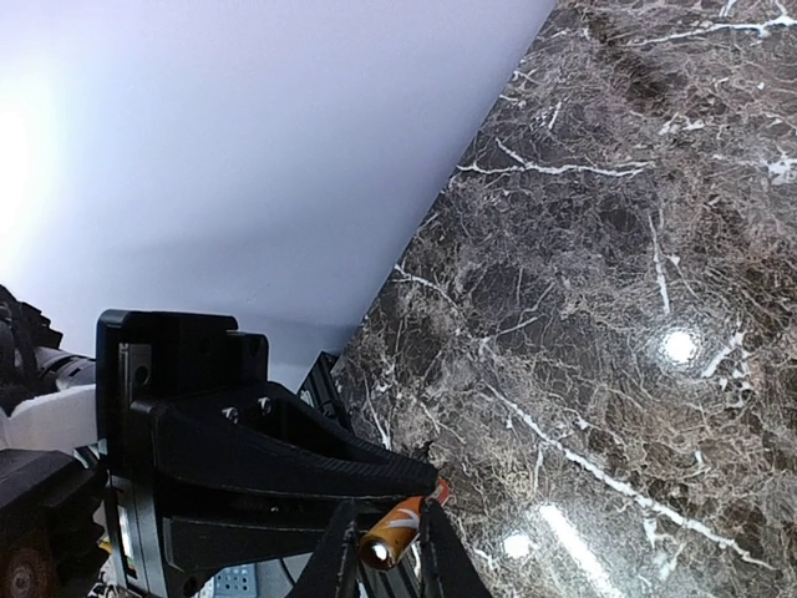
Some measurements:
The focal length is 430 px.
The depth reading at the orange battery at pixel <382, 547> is 7.4 cm.
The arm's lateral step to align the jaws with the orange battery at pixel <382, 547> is 0.1 cm left.
